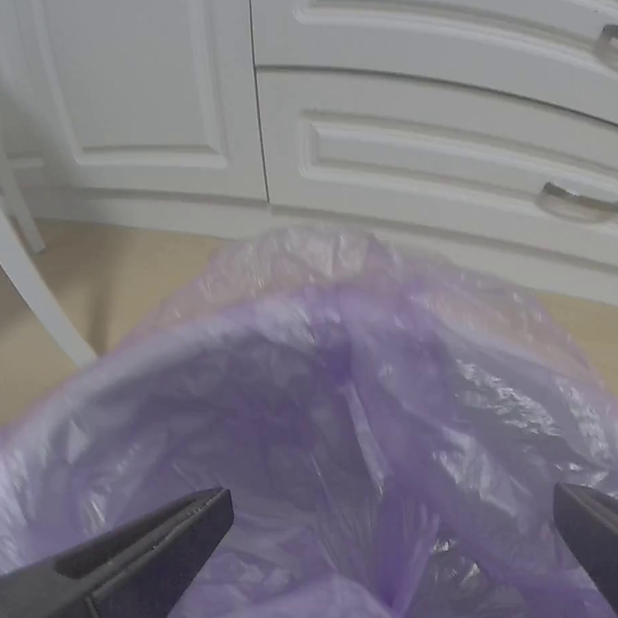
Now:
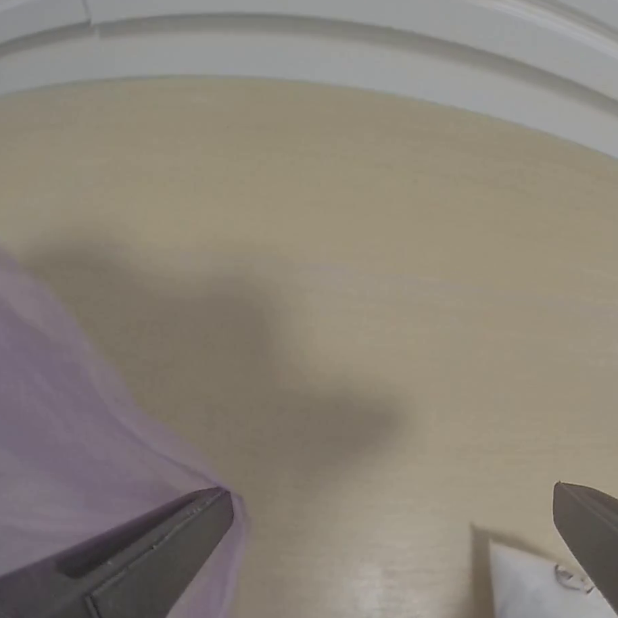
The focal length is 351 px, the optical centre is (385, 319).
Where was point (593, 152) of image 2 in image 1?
out of view
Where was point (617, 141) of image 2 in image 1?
out of view
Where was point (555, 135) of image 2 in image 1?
out of view
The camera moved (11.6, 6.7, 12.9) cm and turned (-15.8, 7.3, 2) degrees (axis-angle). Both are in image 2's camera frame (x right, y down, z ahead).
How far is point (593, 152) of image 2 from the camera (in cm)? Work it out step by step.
In image 1: out of view, so can't triangulate
Estimated depth ≈ 40.6 cm
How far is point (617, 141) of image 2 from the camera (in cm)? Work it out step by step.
In image 1: out of view, so can't triangulate
Estimated depth ≈ 38.5 cm
